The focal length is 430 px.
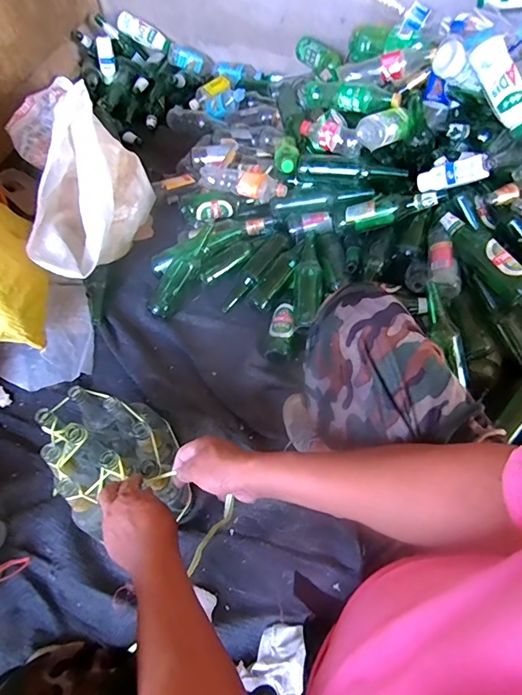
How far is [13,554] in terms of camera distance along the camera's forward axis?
0.83 metres

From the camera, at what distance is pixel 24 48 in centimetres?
131.8

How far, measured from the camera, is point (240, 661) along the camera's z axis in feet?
2.46

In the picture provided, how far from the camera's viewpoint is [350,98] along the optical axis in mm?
1025

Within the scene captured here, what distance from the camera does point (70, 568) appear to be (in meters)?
0.80

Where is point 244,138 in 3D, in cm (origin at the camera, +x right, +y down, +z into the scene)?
(-5.1, -63.4, 129.5)

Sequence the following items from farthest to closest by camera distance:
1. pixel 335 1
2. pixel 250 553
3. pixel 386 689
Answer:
pixel 335 1, pixel 250 553, pixel 386 689

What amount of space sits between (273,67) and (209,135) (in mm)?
357

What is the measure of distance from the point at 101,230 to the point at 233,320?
0.38 m

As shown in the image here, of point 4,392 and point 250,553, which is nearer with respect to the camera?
point 250,553

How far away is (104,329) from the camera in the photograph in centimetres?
106.0

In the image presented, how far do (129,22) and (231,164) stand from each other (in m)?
0.80

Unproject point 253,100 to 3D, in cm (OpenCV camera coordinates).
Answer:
(-2.5, -77.9, 135.0)

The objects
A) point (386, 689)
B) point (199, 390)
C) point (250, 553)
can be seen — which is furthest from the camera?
point (199, 390)

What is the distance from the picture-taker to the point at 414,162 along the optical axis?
1.01 m

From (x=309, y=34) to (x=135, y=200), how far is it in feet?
2.55

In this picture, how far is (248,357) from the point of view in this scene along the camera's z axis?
3.299ft

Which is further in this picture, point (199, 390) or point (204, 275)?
point (204, 275)

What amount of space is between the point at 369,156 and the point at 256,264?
37.8cm

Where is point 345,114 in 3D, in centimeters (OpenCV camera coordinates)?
(21.3, -58.7, 107.9)

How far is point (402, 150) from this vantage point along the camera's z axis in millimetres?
1027

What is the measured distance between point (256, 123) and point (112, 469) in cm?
111.0

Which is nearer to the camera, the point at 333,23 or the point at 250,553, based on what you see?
the point at 250,553
